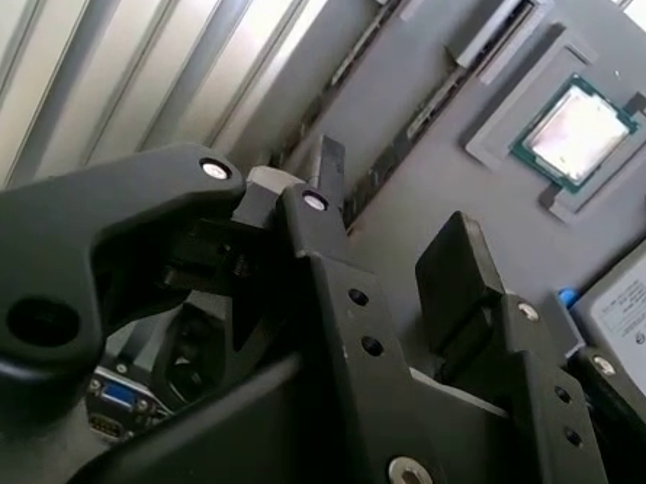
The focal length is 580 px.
> what is distance of pixel <343, 26> to the camera
Answer in cm. Leave out the unit.
21
> camera to pixel <179, 353> distance pls
Answer in cm. Leave out the unit.
22
> How far does pixel <636, 66> lie from the point of view of this shot, in cm? Leave out the unit.
21
> Depth reading at pixel <127, 208>, in cm? Leave out the unit.
9
> Estimate depth: pixel <365, 304>. Answer in cm. Leave out the unit.
9
